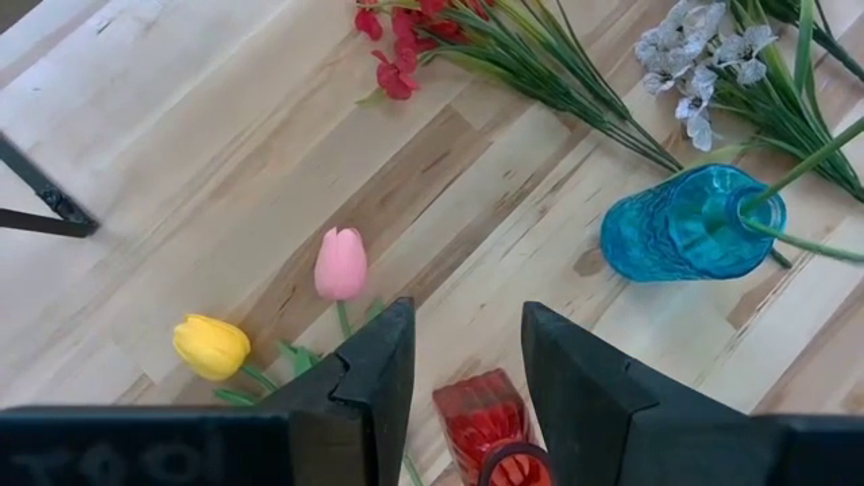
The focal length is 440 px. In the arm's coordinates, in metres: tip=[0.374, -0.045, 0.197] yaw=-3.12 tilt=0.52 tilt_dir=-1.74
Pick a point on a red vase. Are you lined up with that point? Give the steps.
Red vase: pixel (490, 419)
Going straight down, the gripper lands at: (421, 319)
Offset right in the image ≈ 0.031 m
Offset up in the image ≈ -0.051 m
Image right, in the arm's axes = (cos(yaw), sin(yaw)) = (cos(-3.12), sin(-3.12)) = (-1.000, -0.022)
Image up, in the arm's axes = (-sin(yaw), cos(yaw)) = (0.022, -1.000)
Move = offset right × image right + offset up × image up = 0.031 × (-1.000, -0.022) + (-0.051) × (0.022, -1.000) = (-0.032, 0.050) m
Goal = tip + move = (0.374, -0.045) + (-0.032, 0.050) = (0.342, 0.005) m
Length of the move = √((-0.032)² + 0.050²) = 0.059 m
Lined up (within 0.02 m)? 0.059 ≥ 0.02, so no
